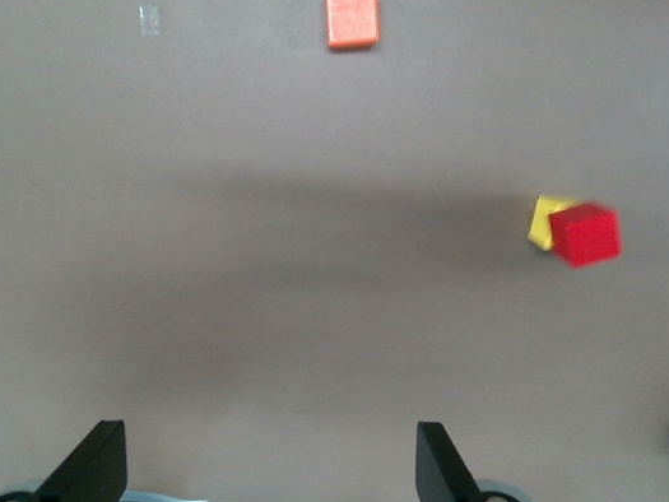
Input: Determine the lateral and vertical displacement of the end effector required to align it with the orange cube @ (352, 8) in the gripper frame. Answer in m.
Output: Right by 0.057 m; up by 0.263 m
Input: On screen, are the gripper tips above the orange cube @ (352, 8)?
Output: No
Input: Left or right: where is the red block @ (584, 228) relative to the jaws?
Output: Right
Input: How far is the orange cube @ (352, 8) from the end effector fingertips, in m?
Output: 0.428 m
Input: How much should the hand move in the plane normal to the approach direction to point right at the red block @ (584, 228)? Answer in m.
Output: Right by 0.289 m; up by 0.051 m
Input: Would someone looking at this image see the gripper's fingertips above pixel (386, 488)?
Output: Yes
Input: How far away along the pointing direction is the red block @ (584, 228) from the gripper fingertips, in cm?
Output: 33.0 cm
